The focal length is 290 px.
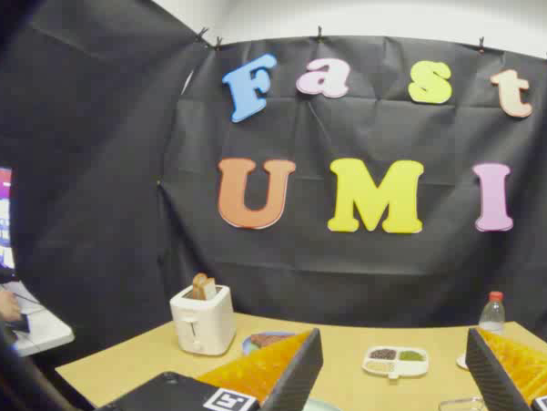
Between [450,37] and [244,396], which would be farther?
[450,37]

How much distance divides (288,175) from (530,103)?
42.95 inches

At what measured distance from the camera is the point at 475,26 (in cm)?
92.8

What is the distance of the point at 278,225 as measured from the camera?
1129mm

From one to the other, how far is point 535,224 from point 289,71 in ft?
4.207

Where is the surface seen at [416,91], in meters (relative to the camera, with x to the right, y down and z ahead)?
(0.541, -0.548, 1.017)

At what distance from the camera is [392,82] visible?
1.051 meters

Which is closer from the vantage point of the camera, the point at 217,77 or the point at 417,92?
the point at 417,92

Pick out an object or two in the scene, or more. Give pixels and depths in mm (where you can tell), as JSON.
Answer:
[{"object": "white toaster", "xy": [203, 319], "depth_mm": 637}, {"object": "red cap", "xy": [497, 297], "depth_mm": 480}, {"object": "divided white snack tray", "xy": [395, 362], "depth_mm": 578}, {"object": "small dish", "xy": [267, 341]}]

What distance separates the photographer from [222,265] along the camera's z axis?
1.169m

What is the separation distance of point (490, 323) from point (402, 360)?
0.243 m

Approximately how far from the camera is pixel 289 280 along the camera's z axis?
1096 mm

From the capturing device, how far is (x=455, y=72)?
0.965m

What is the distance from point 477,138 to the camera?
909 millimetres

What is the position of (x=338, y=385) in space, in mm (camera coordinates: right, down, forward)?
(89, 453, 526)

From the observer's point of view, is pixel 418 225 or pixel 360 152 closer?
pixel 418 225

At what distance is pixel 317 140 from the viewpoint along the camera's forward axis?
1120 millimetres

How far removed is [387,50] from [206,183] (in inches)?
40.03
